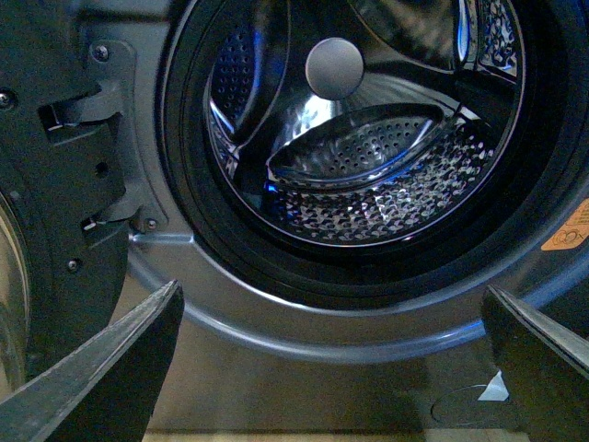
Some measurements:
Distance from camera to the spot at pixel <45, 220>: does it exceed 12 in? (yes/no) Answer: No
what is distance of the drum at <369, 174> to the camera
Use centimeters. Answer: 77.8 cm.
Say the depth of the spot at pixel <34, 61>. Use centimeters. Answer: The depth is 21.2 cm.
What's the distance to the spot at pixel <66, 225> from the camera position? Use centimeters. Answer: Close to 25.8 cm.
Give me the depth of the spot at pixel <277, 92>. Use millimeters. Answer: The spot at pixel <277, 92> sits about 726 mm away.
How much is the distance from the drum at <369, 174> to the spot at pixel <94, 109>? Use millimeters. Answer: About 600 mm, straight-line.
